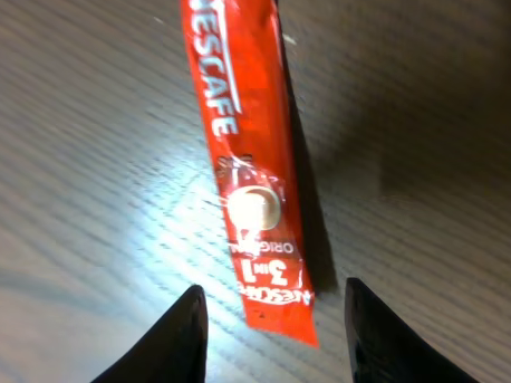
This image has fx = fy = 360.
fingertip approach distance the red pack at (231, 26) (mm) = 45
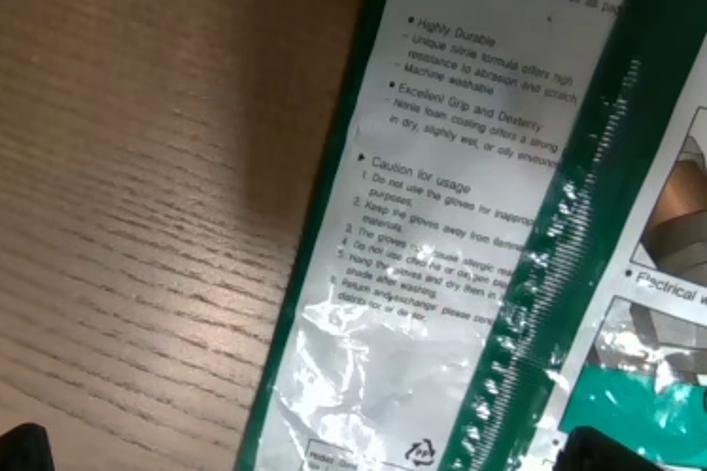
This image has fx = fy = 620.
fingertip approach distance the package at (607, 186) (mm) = 64
